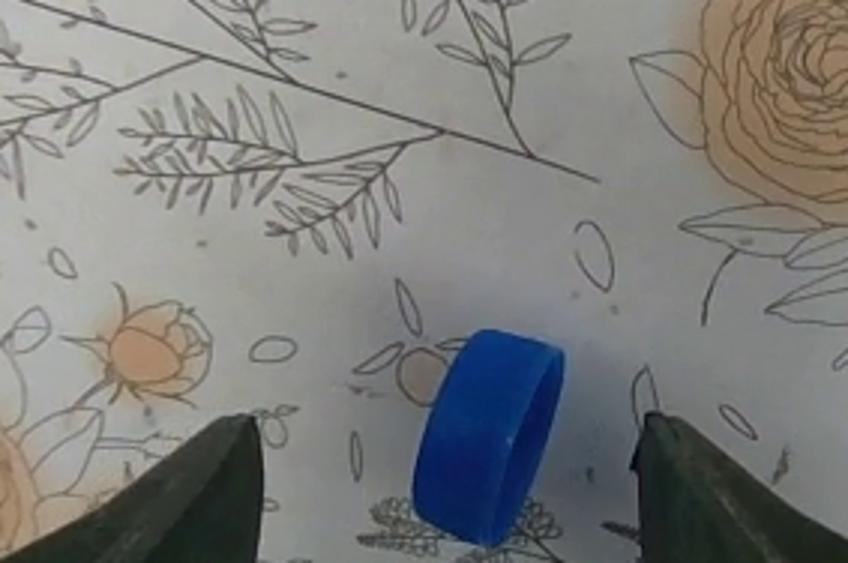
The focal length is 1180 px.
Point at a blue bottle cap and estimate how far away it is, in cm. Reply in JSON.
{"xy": [489, 429], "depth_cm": 15.9}
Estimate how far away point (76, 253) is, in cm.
19.6
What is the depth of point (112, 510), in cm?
11.0
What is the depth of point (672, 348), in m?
0.175
